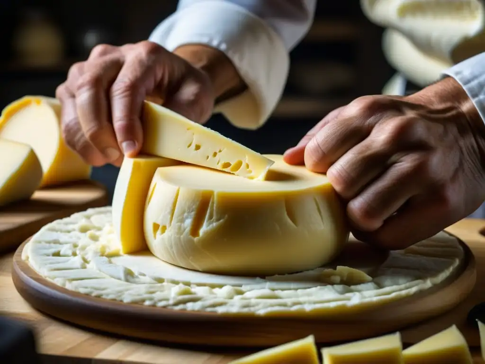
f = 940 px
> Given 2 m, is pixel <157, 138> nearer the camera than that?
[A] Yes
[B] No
A
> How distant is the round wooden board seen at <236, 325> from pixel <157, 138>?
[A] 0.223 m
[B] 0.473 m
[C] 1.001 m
A
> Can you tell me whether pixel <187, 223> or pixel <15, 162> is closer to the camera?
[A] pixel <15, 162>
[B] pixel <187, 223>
B
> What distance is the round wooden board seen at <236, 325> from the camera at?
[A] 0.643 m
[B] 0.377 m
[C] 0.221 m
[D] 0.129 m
A
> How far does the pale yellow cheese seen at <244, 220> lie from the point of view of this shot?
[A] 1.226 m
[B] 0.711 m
B
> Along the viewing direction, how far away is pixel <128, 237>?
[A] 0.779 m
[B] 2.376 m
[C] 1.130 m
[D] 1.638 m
A
